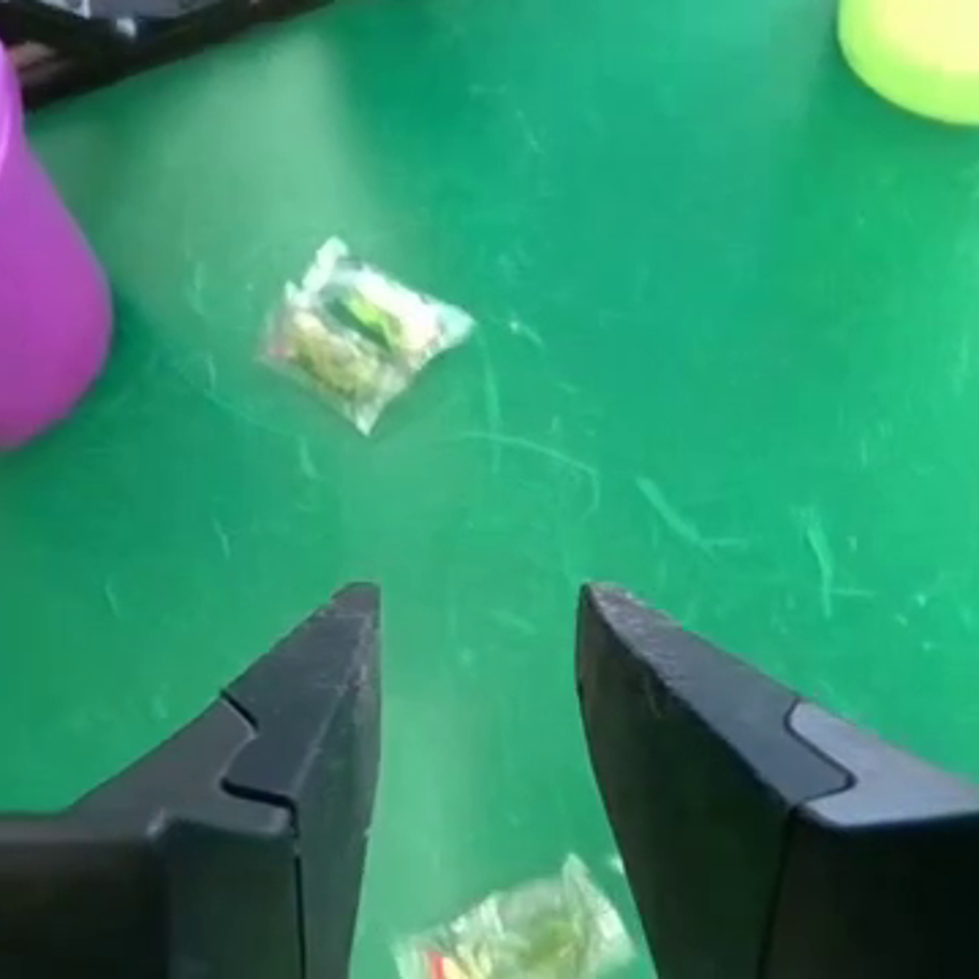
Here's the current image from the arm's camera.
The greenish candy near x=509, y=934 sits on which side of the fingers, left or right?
right

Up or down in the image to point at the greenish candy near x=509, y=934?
down

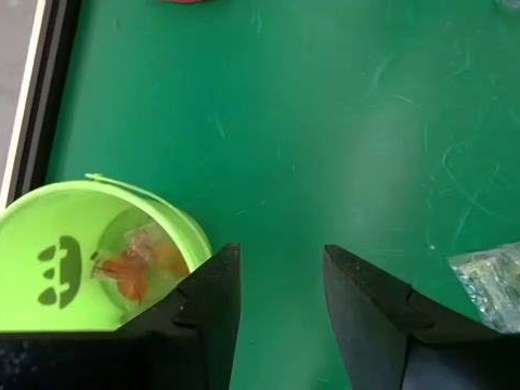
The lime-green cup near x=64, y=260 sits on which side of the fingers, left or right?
left

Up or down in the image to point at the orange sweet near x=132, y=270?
down

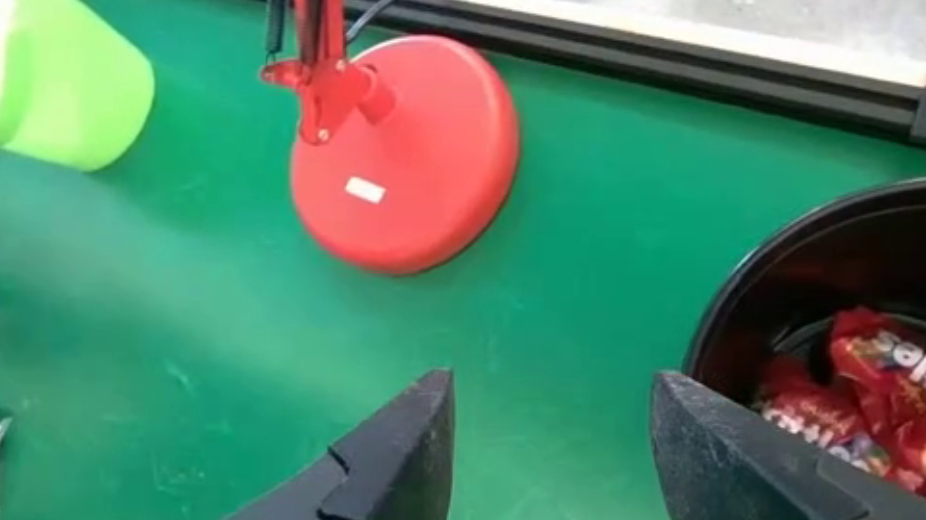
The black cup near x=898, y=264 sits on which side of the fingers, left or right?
right

